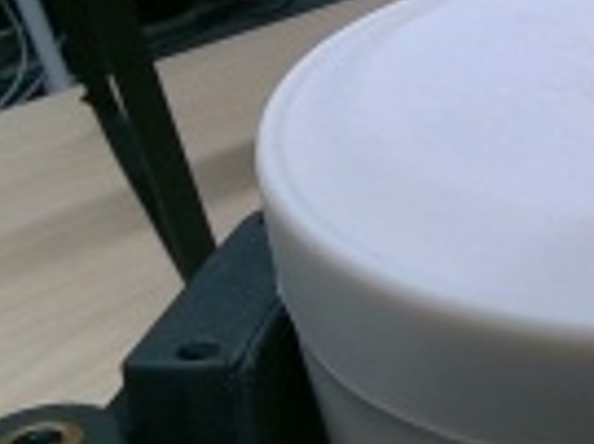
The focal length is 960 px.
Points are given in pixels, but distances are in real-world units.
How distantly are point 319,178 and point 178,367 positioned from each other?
0.059 ft

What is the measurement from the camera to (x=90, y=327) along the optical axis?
14.57 inches

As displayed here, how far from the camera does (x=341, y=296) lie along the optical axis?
6.3cm

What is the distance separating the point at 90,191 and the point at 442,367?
41.5cm

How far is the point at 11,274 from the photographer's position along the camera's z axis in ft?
1.361

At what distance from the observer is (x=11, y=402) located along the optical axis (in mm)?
345

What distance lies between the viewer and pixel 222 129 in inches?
19.22

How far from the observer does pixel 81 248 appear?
420 millimetres

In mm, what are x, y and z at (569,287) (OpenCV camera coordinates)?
(16, 4, 55)

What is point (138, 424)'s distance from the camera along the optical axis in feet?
0.253

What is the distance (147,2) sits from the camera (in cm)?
233.5

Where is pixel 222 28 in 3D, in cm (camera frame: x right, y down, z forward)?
(-16.0, -45.2, 233.5)

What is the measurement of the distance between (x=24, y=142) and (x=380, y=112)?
0.470 metres

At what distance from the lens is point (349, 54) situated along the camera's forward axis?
0.271 feet

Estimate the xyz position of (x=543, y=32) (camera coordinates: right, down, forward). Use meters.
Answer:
(0.021, -0.016, 0.080)

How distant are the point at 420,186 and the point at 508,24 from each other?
0.024 m

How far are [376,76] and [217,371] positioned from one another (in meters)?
0.026

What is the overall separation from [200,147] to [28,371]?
15.3cm
